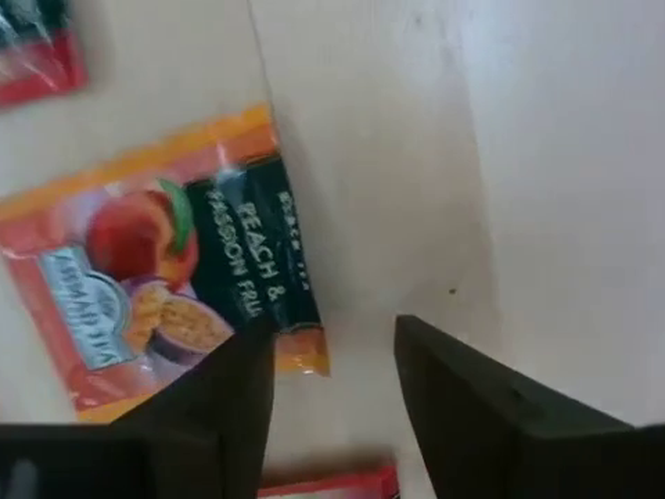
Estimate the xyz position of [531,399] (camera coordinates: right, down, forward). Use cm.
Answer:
(2.8, 2.2, 6.7)

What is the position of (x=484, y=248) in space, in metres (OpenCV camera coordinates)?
(0.036, 0.000, 0.112)

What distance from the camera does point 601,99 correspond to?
0.104m

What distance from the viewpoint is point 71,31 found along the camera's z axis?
10.0 centimetres

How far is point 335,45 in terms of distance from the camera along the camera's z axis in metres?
0.102

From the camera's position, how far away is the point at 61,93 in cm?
10.3

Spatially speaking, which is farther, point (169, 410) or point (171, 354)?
point (171, 354)

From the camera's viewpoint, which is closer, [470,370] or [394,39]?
[470,370]

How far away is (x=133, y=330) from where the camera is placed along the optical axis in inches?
4.57

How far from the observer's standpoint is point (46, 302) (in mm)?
114

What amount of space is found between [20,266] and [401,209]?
0.328ft

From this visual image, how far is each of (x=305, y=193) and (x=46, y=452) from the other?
0.270 ft

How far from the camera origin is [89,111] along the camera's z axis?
4.09 inches

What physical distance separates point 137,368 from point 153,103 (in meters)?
0.070

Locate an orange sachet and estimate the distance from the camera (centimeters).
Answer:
(160, 277), 11.3 centimeters

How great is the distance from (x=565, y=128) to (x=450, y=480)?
3.10 inches

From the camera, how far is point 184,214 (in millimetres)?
109
